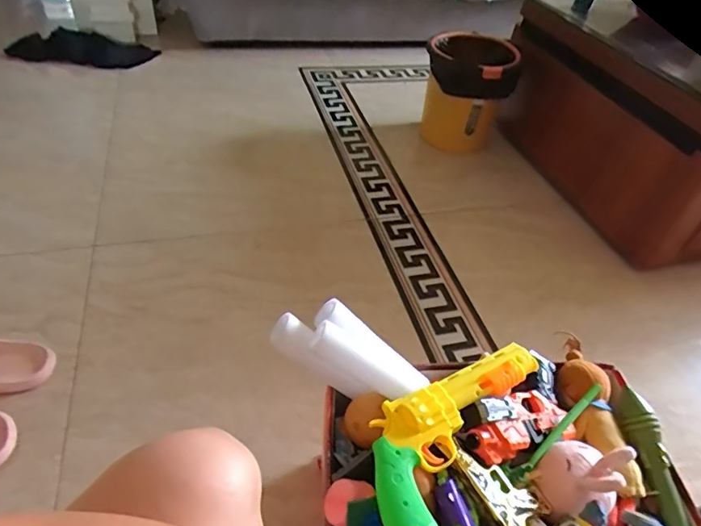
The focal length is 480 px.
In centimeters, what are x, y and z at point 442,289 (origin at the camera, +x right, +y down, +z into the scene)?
(20.9, 6.0, 109.7)

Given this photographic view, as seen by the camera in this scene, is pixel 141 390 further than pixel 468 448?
Yes

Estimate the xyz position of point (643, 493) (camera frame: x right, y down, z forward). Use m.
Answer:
(0.319, 0.251, 0.525)

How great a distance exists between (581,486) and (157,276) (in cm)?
88.4

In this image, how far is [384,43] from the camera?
6.772 feet

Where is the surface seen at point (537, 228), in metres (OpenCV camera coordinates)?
(0.539, -0.099, 1.395)

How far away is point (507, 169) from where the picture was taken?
4.961 ft

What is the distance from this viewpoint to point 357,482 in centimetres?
48.2

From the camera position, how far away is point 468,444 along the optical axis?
0.509 meters

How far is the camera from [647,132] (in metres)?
1.161

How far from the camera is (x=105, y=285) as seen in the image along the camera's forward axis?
101.1cm

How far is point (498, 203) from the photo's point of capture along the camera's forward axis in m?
1.443

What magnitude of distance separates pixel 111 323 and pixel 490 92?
119.4 centimetres

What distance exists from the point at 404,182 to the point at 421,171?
0.333 ft

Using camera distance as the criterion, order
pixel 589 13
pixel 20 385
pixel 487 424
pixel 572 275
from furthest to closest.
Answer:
pixel 589 13 > pixel 572 275 > pixel 20 385 > pixel 487 424

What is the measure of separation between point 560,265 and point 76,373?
1.128 m

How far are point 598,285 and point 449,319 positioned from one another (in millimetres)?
451

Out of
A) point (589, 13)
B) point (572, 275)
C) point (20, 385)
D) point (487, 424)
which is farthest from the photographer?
point (589, 13)

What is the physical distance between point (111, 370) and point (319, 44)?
1574 mm

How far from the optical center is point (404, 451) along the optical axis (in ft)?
1.528

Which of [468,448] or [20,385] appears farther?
[20,385]

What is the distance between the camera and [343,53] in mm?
1955
